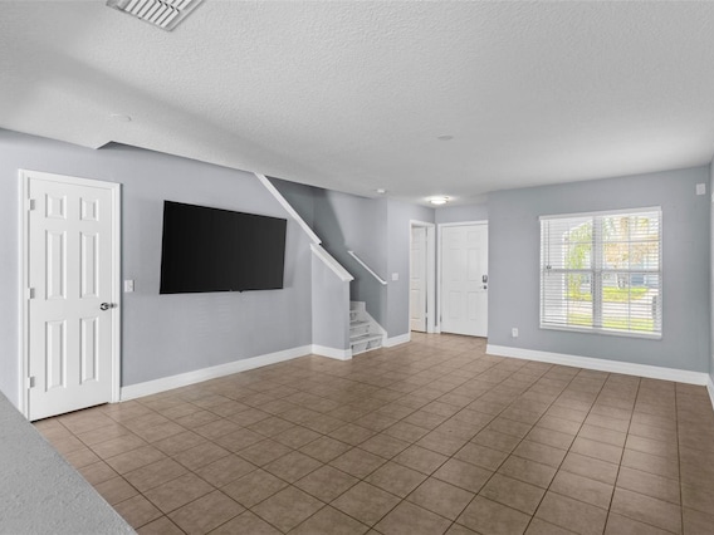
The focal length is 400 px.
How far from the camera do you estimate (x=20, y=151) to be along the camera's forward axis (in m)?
3.43

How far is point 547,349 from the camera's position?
18.1 feet

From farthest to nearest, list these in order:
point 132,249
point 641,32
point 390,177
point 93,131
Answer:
point 390,177
point 132,249
point 93,131
point 641,32

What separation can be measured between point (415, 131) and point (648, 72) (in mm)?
1571

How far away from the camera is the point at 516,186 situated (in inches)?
220

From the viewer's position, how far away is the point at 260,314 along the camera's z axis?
536cm

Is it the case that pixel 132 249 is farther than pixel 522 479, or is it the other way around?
pixel 132 249

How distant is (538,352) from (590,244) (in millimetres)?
1608

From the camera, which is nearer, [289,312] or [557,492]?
[557,492]

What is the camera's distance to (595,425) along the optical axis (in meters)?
3.43

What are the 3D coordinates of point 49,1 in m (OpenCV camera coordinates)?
(-1.31, -1.13, 1.73)

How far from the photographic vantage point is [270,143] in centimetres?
371

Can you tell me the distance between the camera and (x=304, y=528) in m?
2.12

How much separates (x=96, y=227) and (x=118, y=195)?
1.27ft

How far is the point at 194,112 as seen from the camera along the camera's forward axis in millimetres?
2961

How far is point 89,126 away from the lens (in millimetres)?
3225

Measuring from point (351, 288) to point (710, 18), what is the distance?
5663 millimetres

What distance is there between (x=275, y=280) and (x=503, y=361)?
3.34 metres

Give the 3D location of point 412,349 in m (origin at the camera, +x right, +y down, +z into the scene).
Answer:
(0.89, 1.31, 6.41)

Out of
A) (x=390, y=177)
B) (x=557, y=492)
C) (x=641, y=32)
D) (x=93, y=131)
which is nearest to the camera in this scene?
(x=641, y=32)

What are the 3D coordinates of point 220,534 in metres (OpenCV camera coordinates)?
(-0.70, 1.37, 2.08)

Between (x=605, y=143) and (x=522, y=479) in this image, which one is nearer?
(x=522, y=479)

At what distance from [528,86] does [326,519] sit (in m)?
2.80
